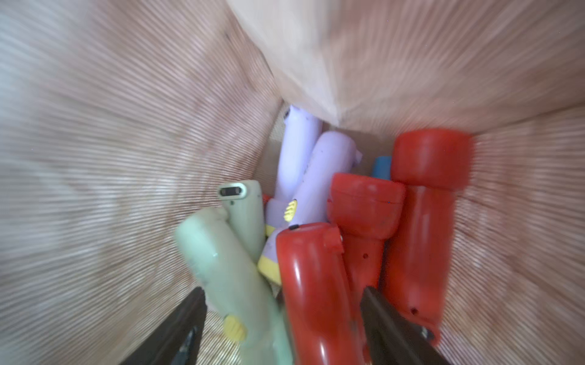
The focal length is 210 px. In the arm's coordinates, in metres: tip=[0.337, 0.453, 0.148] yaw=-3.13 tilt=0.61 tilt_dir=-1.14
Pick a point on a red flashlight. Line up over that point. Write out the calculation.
Red flashlight: pixel (313, 284)
Where the gripper would land: (291, 289)
Offset right in the image: about 0.012 m
Offset up in the image: about 0.004 m
Image right, in the arm's axes = (cos(yaw), sin(yaw)) = (cos(-3.13), sin(-3.13)) = (-1.000, -0.012)
Image up, in the arm's axes = (-sin(yaw), cos(yaw)) = (0.012, -1.000)
Move = offset right * image right + offset up * image up = 0.012 * (-1.000, -0.012) + 0.004 * (0.012, -1.000) = (-0.012, -0.004) m
New position = tip + move = (0.337, 0.453) + (-0.012, -0.004) = (0.325, 0.449) m
Distance to move = sqrt((-0.012)^2 + (-0.004)^2) = 0.013 m
Lined up already (within 0.02 m)? 0.013 < 0.02, so yes
